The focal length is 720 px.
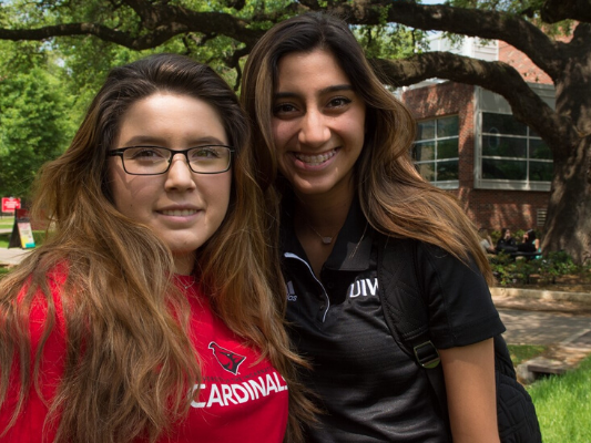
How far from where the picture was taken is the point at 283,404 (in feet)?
5.81

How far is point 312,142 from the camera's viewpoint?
1889 mm

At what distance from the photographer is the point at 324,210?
2.07 meters

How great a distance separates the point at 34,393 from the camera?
1382mm

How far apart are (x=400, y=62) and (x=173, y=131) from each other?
1130 centimetres

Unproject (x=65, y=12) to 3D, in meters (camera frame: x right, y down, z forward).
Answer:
(-4.54, -4.15, 14.52)

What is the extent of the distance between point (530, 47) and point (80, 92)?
13.5 meters

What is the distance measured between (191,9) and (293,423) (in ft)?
40.0

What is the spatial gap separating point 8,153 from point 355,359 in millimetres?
28916

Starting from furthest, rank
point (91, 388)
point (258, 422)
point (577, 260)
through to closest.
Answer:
point (577, 260), point (258, 422), point (91, 388)

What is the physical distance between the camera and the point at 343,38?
1890 millimetres

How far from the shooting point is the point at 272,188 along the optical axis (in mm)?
2041

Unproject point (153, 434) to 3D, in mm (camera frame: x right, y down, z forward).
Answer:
(-292, 440, 1502)

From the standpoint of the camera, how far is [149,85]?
67.5 inches

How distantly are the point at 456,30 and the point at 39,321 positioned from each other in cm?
1320

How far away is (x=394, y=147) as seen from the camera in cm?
200

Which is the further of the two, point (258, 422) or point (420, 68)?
point (420, 68)

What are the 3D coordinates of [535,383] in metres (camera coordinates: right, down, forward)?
(2.10, 1.42, 6.21)

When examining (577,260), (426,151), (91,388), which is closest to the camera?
(91,388)

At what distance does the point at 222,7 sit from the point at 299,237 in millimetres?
12510

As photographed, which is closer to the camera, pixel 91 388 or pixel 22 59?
pixel 91 388

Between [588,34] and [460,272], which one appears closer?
[460,272]

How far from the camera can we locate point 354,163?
2.00 metres
